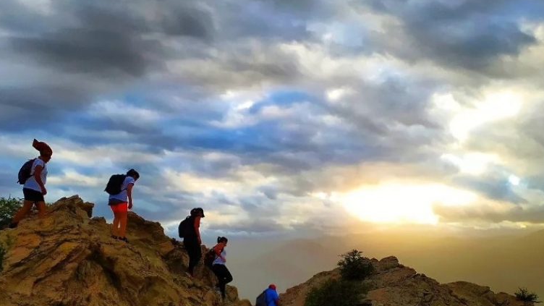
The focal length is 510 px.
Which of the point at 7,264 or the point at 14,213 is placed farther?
the point at 14,213

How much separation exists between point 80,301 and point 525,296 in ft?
94.9

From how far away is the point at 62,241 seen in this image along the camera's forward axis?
11562 millimetres

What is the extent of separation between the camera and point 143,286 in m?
12.8

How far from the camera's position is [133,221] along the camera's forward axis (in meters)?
16.4

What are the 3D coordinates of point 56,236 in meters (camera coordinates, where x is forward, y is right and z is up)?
(11.72, -4.99, -1.94)

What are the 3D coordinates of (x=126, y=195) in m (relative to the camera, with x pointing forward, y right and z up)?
(13.72, -3.94, -1.15)

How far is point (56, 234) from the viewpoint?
11.9 m

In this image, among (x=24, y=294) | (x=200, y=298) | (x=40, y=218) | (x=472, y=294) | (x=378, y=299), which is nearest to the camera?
(x=24, y=294)

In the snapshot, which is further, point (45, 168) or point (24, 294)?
point (45, 168)

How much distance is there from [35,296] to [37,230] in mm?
2008

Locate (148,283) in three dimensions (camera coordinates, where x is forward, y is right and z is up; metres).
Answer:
(13.00, -3.15, -3.35)

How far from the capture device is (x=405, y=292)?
25900 mm

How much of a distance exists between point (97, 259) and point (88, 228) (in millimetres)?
1048

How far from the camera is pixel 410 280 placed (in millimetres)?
27049

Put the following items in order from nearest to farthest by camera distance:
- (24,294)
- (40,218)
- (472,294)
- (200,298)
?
(24,294) → (40,218) → (200,298) → (472,294)

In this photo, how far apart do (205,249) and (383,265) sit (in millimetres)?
15014

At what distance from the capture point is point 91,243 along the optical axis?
11.8 metres

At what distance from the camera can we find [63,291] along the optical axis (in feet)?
35.2

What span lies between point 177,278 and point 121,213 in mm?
2687

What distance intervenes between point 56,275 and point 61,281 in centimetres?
17

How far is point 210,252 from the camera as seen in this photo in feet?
54.8

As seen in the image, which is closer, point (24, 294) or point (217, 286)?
point (24, 294)
